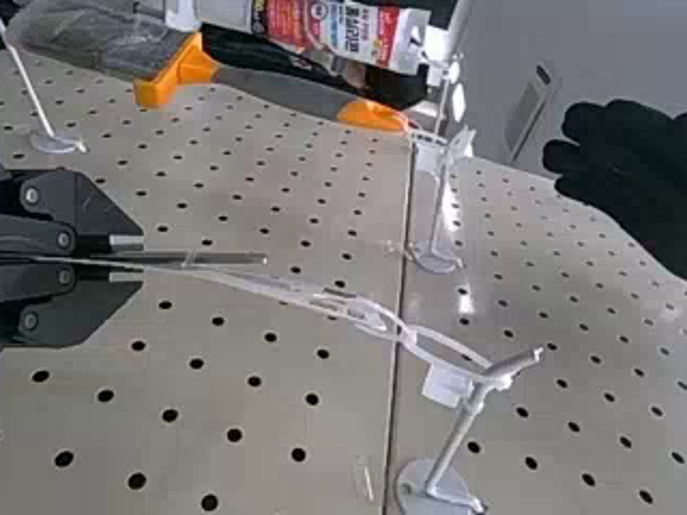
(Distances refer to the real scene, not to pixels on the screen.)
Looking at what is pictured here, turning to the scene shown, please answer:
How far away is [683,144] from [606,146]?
0.037 meters

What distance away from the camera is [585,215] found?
18.15 inches

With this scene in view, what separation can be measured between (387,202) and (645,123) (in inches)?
7.27

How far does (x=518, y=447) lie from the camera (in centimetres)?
23.2

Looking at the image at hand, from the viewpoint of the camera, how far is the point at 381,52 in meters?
0.414

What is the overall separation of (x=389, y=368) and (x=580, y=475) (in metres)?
0.104

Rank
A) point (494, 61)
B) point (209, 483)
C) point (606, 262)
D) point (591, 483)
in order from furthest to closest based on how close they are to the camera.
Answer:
point (494, 61) > point (606, 262) > point (591, 483) > point (209, 483)

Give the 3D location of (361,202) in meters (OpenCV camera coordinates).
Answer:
(0.014, -0.044, 0.371)

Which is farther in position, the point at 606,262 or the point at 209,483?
the point at 606,262

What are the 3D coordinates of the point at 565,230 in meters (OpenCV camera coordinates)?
(0.199, -0.024, 0.423)

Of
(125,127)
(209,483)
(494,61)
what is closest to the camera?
(209,483)

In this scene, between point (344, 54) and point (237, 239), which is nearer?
point (237, 239)

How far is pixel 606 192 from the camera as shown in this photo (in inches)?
11.85

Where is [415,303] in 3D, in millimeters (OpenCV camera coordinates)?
(45, 29, 295)

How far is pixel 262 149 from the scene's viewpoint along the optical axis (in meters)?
0.398

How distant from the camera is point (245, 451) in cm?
19.3

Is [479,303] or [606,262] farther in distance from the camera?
[606,262]

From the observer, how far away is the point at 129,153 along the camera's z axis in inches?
13.38

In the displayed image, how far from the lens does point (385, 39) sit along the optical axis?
409 mm

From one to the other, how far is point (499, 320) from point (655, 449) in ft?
0.341

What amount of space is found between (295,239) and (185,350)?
0.114m

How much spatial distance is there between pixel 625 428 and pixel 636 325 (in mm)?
106

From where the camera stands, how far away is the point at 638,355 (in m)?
0.312
